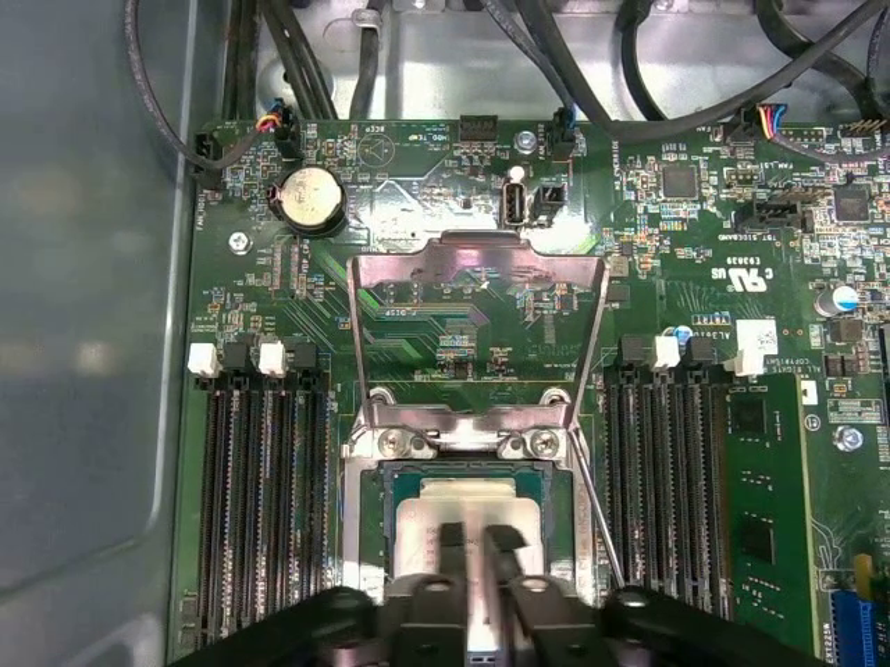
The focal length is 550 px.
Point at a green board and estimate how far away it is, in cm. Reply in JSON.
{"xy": [470, 343], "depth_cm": 17.7}
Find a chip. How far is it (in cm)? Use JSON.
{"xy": [851, 198], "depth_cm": 18.3}
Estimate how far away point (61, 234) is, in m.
0.12
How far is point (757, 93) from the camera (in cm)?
17.7
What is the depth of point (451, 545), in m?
0.14
